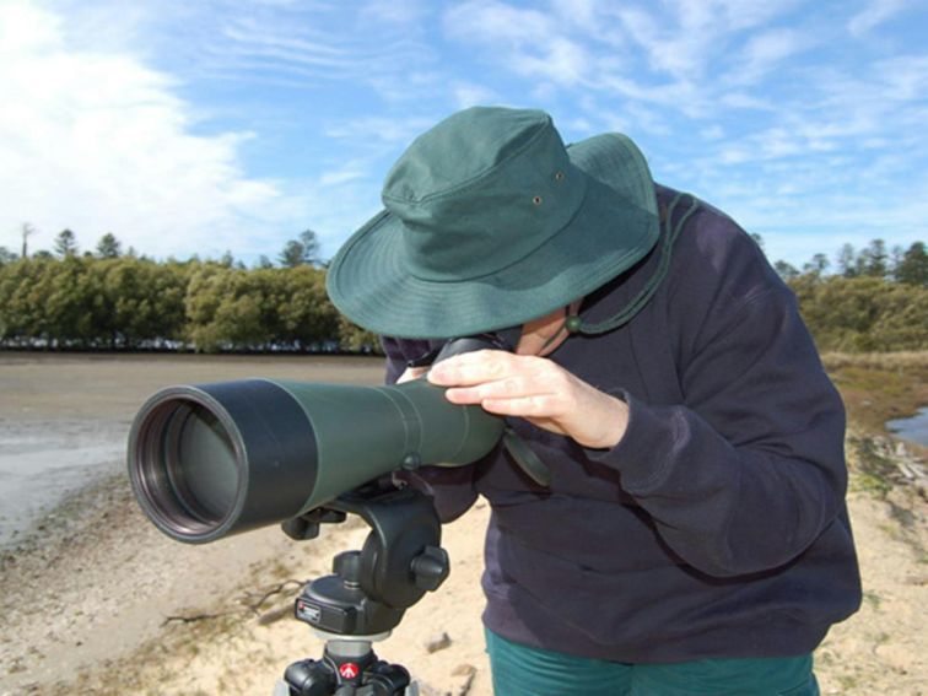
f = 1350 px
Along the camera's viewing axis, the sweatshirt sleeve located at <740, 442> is 1.26 m out.
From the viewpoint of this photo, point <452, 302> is 1.28 m away.
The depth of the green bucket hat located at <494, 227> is 1.25 m.
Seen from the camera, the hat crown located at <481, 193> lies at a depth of 1.24 m.
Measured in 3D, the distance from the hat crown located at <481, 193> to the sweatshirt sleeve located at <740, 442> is 0.33 m.
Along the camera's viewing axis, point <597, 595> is 1.44 m out.
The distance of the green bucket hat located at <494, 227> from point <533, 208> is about 0.04 m.
